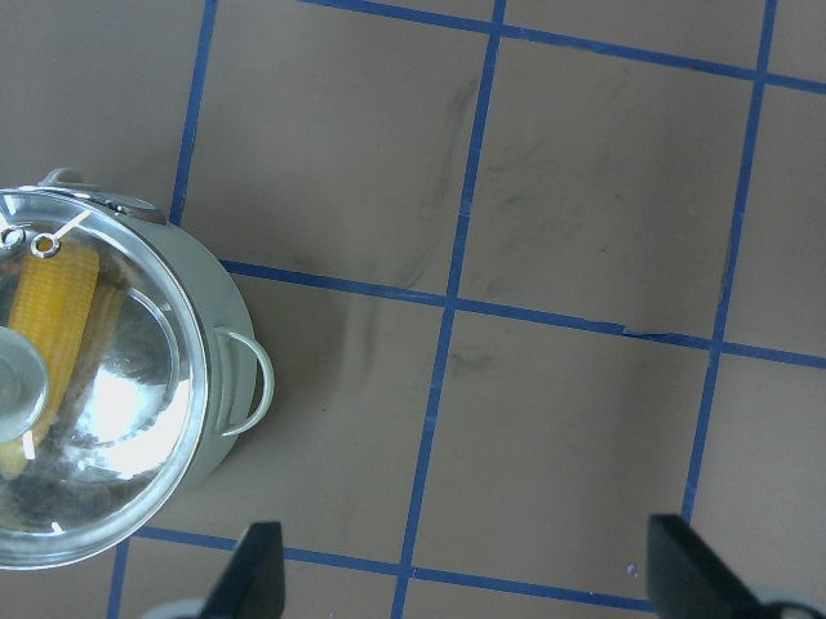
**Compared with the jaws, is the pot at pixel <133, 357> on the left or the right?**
left

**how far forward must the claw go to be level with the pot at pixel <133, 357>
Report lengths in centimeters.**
30.9

